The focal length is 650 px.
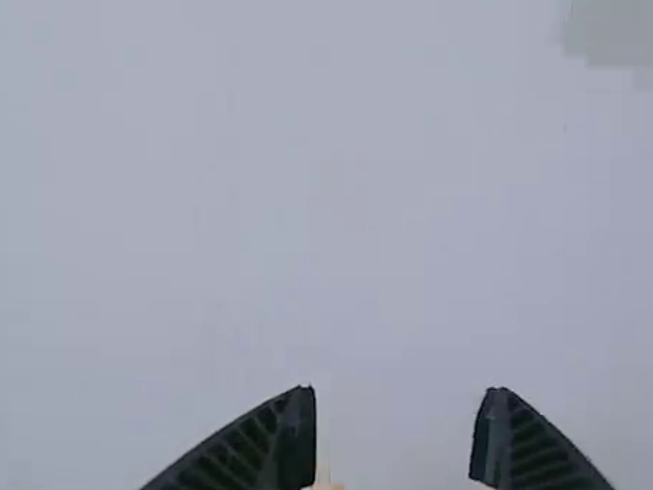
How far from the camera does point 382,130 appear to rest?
0.966ft

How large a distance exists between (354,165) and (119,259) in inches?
5.59

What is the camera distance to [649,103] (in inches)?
10.39

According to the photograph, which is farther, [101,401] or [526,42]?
[101,401]

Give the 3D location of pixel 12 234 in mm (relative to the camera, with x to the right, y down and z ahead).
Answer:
(-172, -5, 369)

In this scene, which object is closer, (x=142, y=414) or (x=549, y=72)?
(x=549, y=72)

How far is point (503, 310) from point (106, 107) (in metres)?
0.215

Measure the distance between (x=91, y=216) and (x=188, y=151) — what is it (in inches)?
2.76

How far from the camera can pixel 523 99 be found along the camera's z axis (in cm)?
27.5

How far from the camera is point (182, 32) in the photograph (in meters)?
0.302

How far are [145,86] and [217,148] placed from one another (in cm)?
4.4

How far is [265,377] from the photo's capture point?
35.5 cm

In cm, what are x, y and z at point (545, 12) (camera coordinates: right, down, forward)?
(8.7, -9.2, 26.3)

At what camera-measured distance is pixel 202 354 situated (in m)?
0.361

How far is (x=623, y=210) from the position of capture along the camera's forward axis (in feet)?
0.918

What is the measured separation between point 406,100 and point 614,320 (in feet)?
0.454

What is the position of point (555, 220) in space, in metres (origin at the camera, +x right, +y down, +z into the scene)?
(0.102, -0.011, 0.289)

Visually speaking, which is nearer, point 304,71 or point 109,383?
point 304,71

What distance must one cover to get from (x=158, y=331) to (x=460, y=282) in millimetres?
169

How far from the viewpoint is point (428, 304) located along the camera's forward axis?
1.047ft

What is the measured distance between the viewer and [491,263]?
0.997 feet
